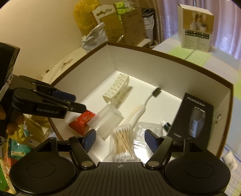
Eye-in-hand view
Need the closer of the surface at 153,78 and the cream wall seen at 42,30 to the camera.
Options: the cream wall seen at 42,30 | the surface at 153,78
the surface at 153,78

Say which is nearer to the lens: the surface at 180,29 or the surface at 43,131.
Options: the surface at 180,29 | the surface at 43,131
the surface at 180,29

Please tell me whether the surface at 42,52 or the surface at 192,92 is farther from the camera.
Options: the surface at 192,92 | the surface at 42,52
the surface at 42,52

